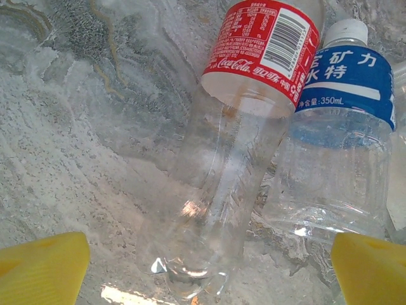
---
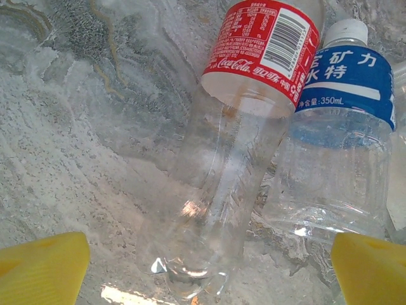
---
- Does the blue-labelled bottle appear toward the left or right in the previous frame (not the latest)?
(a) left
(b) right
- (b) right
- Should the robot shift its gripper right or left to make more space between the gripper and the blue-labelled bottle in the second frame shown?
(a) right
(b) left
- (b) left
